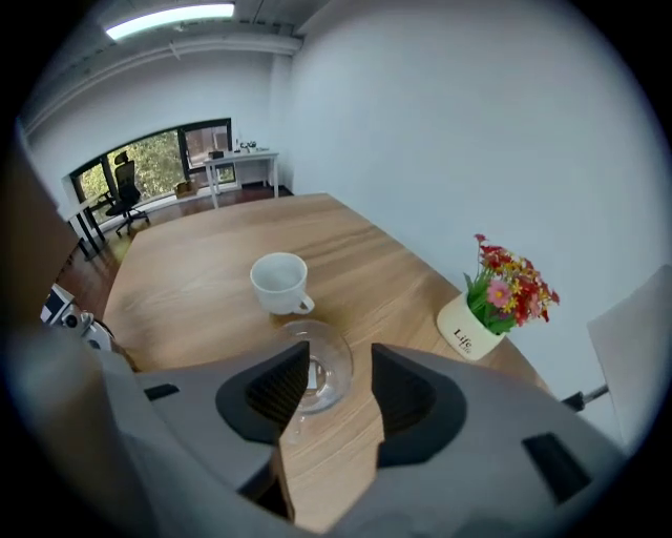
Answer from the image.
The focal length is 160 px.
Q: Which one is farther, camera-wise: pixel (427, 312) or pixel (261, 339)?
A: pixel (427, 312)
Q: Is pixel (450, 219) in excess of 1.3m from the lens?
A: no
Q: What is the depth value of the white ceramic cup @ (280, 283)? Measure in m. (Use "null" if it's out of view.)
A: 0.259
